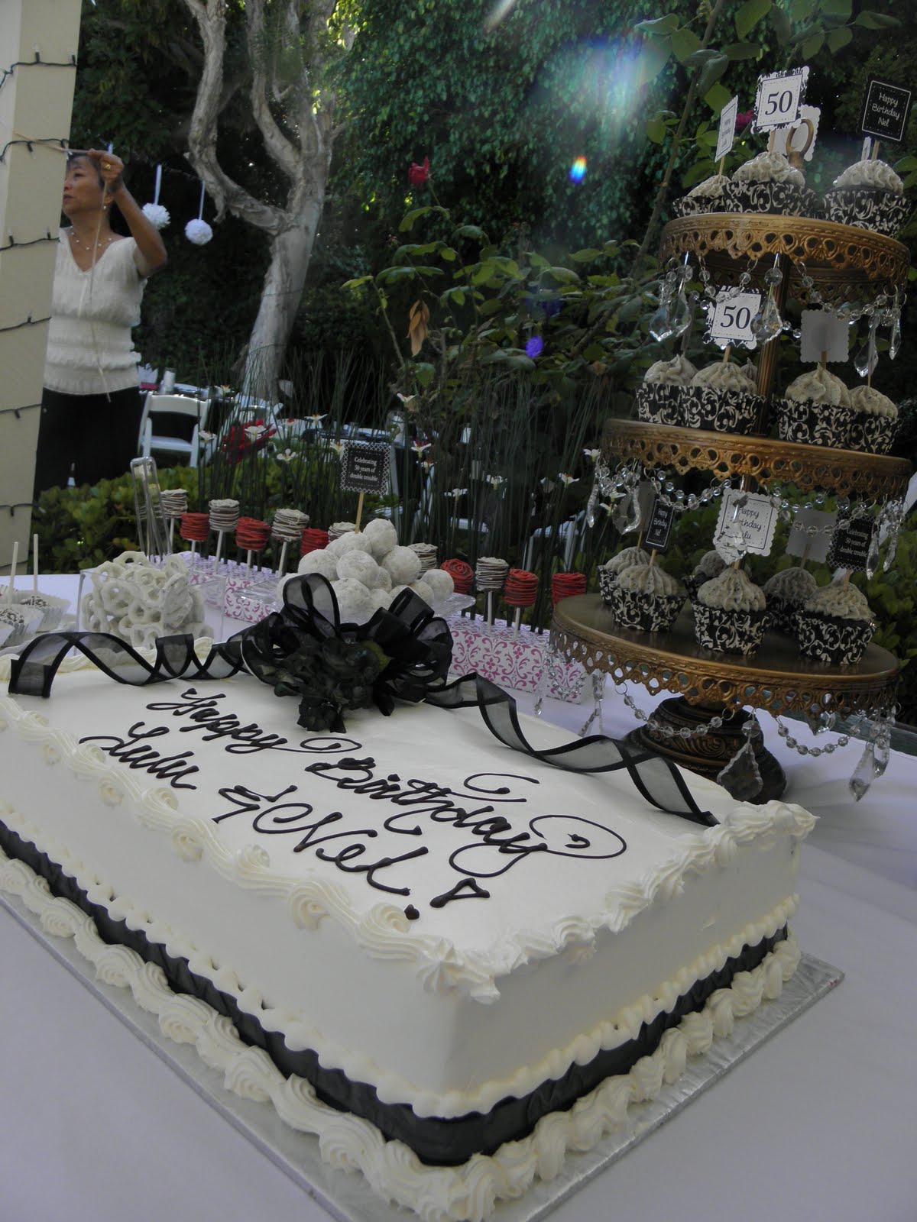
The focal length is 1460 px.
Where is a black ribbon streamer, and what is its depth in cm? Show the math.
Position in the image: (396, 681)
Edges: (30, 641), (714, 818)
Apparent size = sqrt((714 - 30)^2 + (818 - 641)^2) = 707 px
Real size ≈ 49.0 cm
Distance = focal length * real size / apparent size = 1460 * 49.0 / 707 = 101.2 cm
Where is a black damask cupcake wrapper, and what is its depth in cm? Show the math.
Position in the image: (773, 199)
Edges: (724, 195), (822, 205)
Apparent size = sqrt((822 - 724)^2 + (205 - 195)^2) = 99 px
Real size ≈ 7.4 cm
Distance = focal length * real size / apparent size = 1460 * 7.4 / 99 = 109.1 cm
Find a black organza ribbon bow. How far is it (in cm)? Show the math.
Position in the image: (281, 654)
Edges: (14, 661), (450, 651)
Apparent size = sqrt((450 - 14)^2 + (661 - 651)^2) = 436 px
Real size ≈ 30.2 cm
Distance = focal length * real size / apparent size = 1460 * 30.2 / 436 = 101.1 cm
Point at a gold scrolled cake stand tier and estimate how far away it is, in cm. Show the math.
Position in the image: (717, 684)
Edges: (553, 645), (888, 712)
Apparent size = sqrt((888 - 553)^2 + (712 - 645)^2) = 342 px
Real size ≈ 25.7 cm
Distance = focal length * real size / apparent size = 1460 * 25.7 / 342 = 109.7 cm
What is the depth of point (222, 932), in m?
0.809
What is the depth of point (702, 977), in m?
0.856
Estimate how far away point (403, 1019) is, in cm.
72.9
